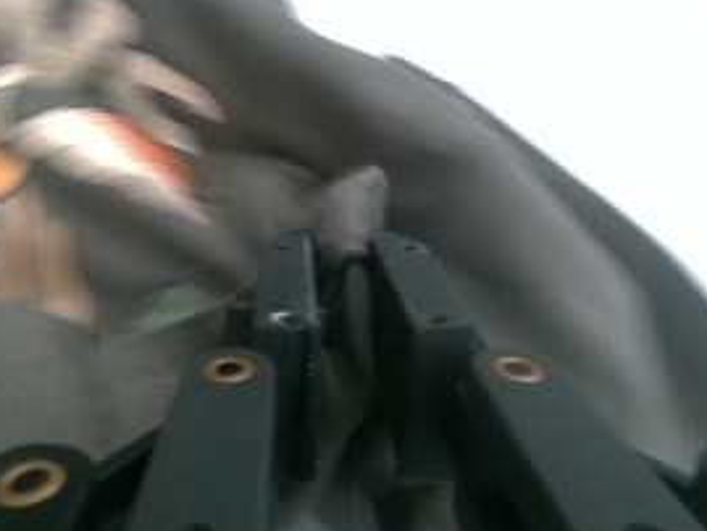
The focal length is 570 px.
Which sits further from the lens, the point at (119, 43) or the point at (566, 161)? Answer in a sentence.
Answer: The point at (566, 161) is the more distant one.
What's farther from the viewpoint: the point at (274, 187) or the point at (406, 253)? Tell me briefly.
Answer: The point at (274, 187), I'd say.
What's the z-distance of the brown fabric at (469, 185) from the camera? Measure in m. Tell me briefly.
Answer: About 0.107 meters from the camera.
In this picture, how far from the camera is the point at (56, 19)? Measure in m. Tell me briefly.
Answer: 0.116 meters from the camera.
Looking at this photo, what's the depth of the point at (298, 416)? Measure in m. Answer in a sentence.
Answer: I'd say 0.074 meters.
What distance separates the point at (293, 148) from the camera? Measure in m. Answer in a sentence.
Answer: That's 0.114 meters.
